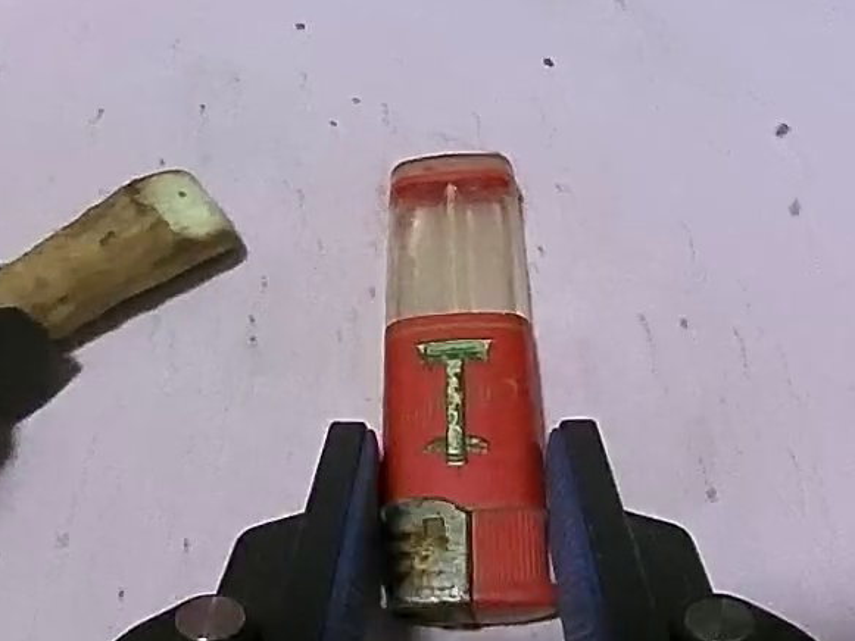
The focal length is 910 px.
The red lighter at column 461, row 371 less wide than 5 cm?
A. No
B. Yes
B
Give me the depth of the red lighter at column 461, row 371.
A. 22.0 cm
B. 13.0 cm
B
